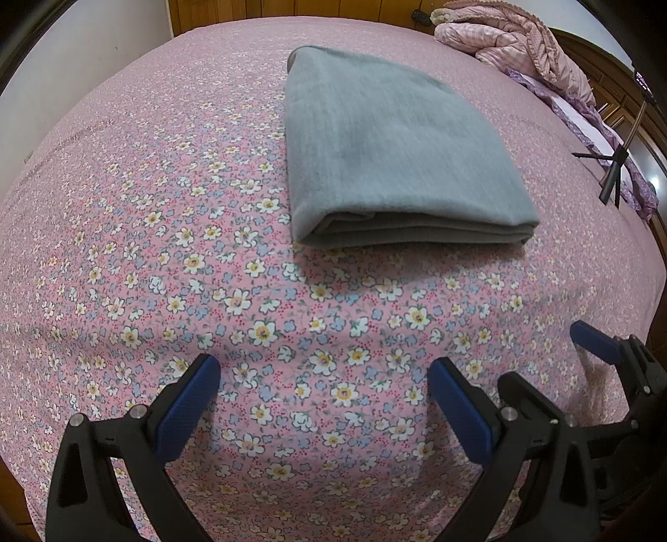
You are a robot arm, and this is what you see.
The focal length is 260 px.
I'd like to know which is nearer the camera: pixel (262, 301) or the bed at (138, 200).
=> Pixel (262, 301) is closer to the camera.
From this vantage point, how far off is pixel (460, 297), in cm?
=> 11.8 cm.
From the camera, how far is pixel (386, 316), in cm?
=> Its depth is about 11.2 cm.
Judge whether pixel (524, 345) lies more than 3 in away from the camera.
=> Yes.
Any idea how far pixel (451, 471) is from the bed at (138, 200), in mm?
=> They're about 237 mm apart.
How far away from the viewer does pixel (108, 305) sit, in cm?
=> Approximately 10.2 cm.
